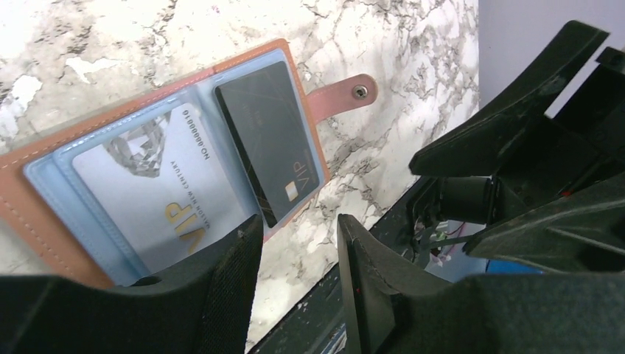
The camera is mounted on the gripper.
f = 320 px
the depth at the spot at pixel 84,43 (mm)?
It's 120 mm away.
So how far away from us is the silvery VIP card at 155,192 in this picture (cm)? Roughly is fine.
Maybe 14 cm.
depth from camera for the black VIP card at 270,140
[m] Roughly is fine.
That's 0.18 m.
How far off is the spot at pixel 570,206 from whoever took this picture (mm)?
Roughly 142 mm.
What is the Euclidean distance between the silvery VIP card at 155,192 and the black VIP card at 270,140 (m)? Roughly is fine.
Around 0.07 m, point to point.
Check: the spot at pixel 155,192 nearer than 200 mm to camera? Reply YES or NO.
YES
